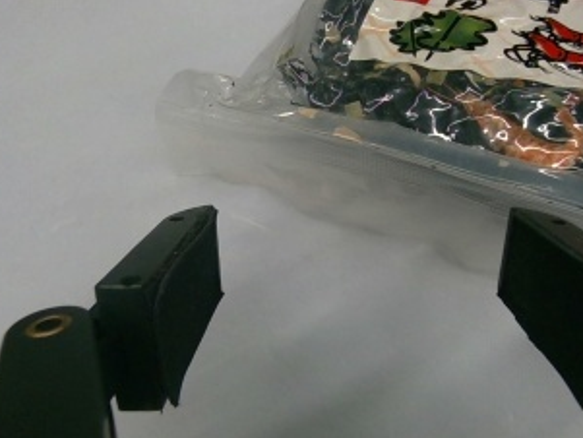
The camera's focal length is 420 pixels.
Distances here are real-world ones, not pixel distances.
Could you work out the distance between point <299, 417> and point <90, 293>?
about 8 cm
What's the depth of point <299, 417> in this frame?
about 12 cm
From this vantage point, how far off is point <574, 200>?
about 10 cm
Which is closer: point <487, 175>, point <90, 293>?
point <487, 175>
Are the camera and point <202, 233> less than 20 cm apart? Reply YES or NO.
YES
